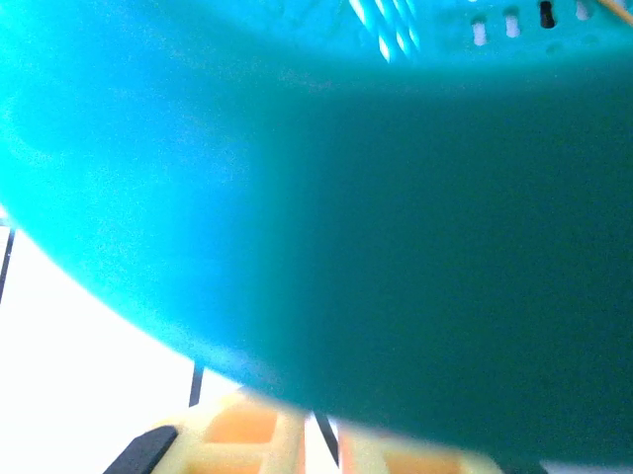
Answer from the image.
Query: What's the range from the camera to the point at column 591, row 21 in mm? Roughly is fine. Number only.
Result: 109
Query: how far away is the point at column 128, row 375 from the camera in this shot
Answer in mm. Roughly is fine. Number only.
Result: 138
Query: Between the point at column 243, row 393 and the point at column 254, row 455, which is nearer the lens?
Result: point at column 254, row 455
